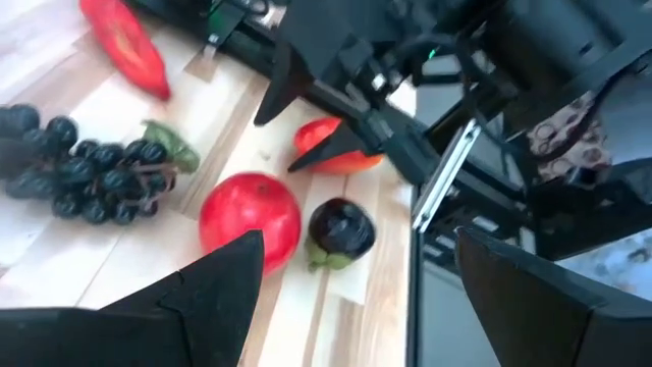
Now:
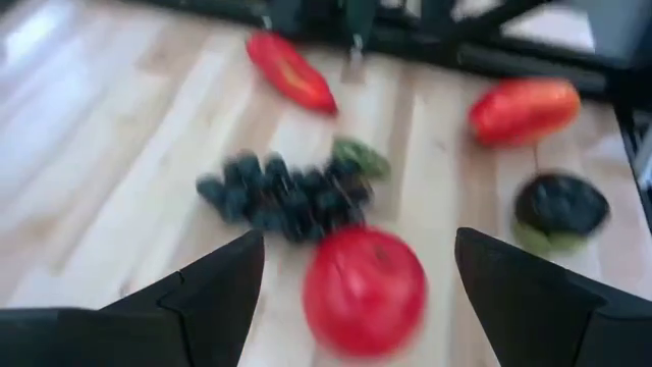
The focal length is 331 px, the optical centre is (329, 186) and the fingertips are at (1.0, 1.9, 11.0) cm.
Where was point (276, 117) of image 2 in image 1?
[95, 82]
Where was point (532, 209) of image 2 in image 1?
[319, 226]
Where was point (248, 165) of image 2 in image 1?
[20, 119]
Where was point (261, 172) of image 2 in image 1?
[39, 130]
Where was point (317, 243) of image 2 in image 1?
[91, 222]
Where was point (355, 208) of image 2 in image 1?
[148, 195]
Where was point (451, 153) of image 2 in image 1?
[272, 165]
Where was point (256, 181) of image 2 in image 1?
[28, 138]
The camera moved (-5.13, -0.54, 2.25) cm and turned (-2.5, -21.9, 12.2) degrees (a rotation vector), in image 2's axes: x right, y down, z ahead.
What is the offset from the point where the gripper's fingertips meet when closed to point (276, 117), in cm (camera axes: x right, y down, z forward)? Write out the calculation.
In image 1: (95, 82)
Lens distortion: too large to triangulate
Estimated depth ~ 33.6 cm
Right of the camera = (x - centre x) * depth / focal length = (276 - 329) * 33.6 / 331 = -5.4 cm
Down from the camera = (y - centre y) * depth / focal length = (117 - 186) * 33.6 / 331 = -7.0 cm
From the fingertips = (right, down, depth) - fingertips = (-5.4, -7.0, 33.6) - (1.0, 1.9, 11.0) = (-6.4, -8.9, 22.6) cm
Between the fingers? no
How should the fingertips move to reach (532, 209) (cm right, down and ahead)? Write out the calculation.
In image 1: (319, 226)
Lens distortion: small
Corrected for the turn = (319, 226) rotated by (2.5, 21.9, -12.2) degrees = (457, 201)
Shift in x = 457 - 532 = -75 px
Pixels from centre = 457 - 329 = 128 px
Depth = (focal length * move right - pixels from centre * move ahead) / shift = (331 * (-5.13) - 128 * 2.25) / (-75) = (-1698.03 - 288) / (-75) = -1986.03 / (-75) = 26.5 cm
Right of the camera ~ 16.4 cm
Down from the camera ~ 1.8 cm
From the fingertips = (right, down, depth) - fingertips = (16.4, 1.8, 26.5) - (1.0, 1.9, 11.0) = (15.4, -0.1, 15.5) cm
Between the fingers? no
